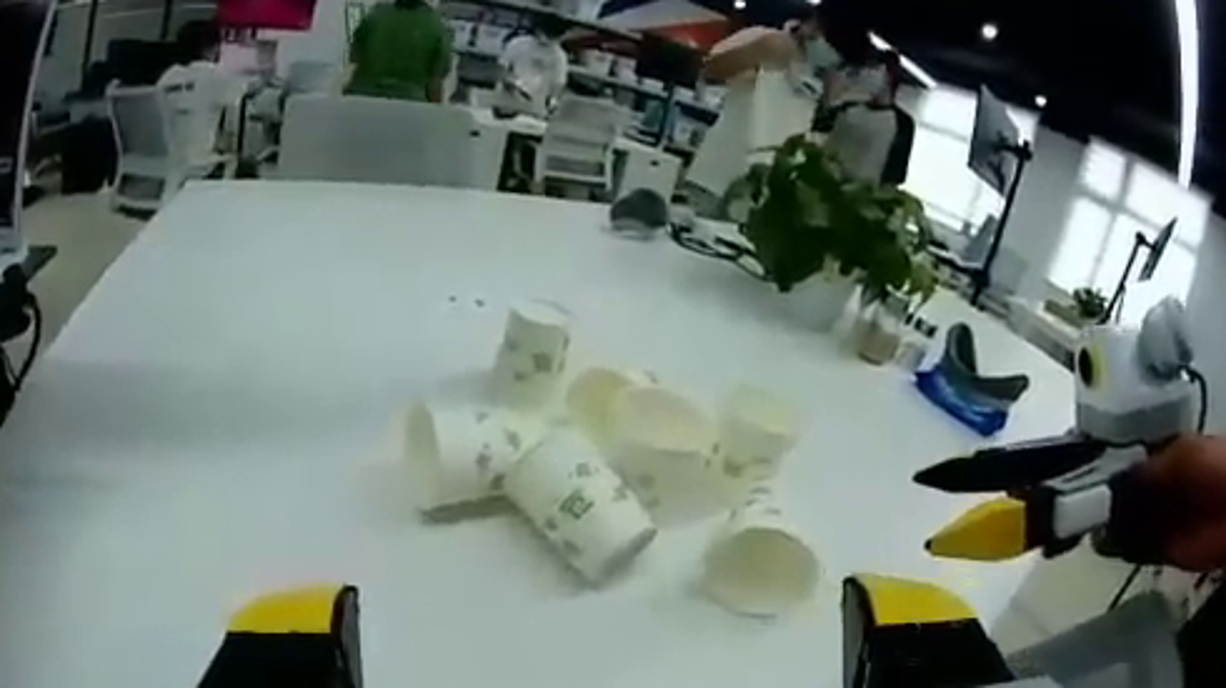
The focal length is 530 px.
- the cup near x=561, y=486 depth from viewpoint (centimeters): 32.1
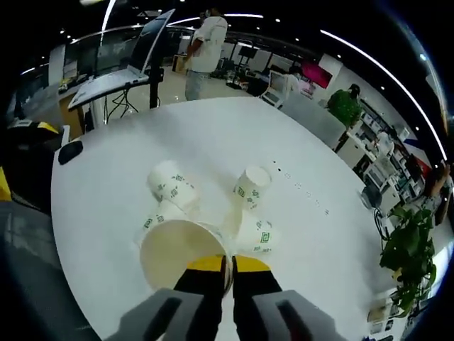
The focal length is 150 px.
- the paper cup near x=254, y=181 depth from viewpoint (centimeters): 25.7
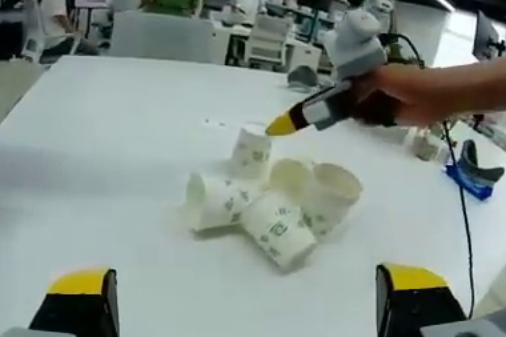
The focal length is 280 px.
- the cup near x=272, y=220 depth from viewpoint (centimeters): 32.7
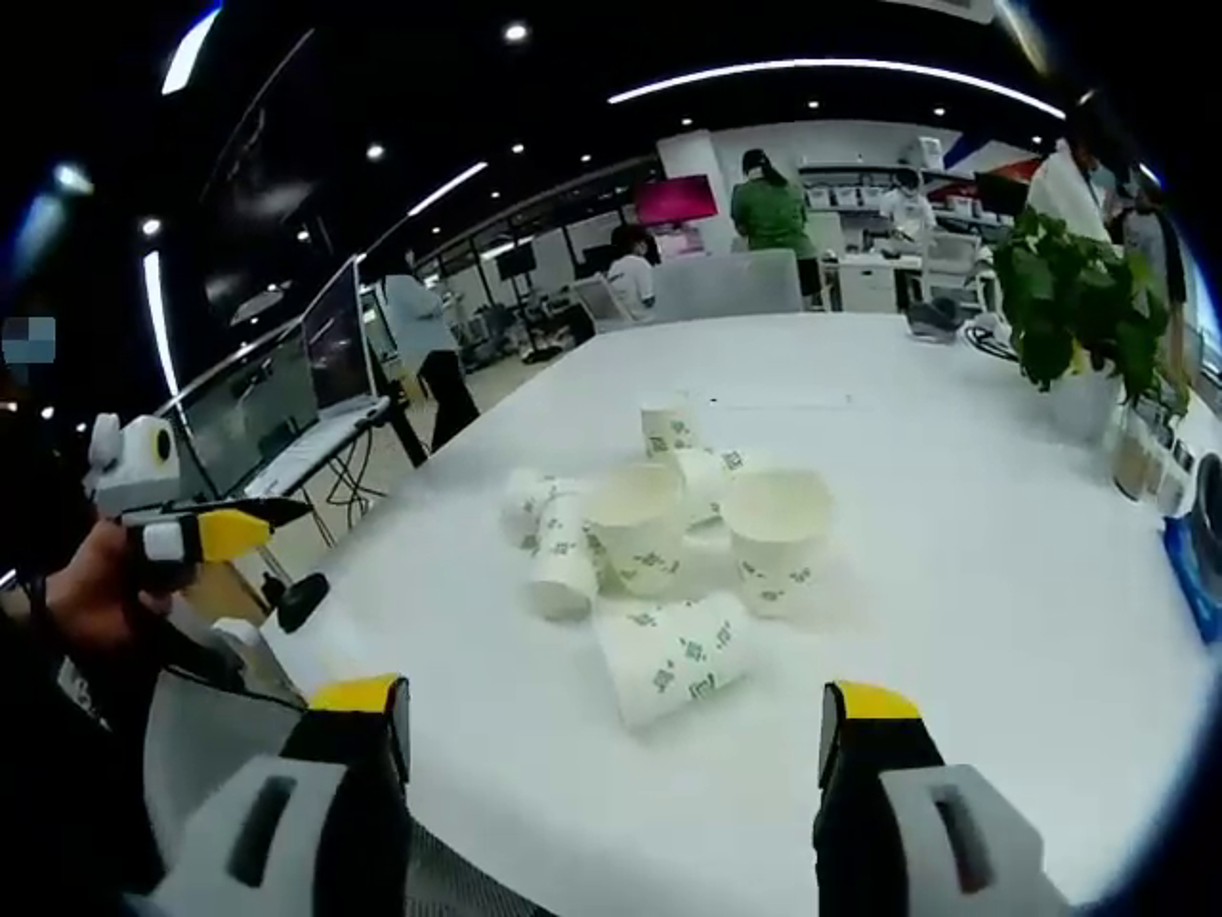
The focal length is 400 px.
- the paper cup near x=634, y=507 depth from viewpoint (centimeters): 26.6
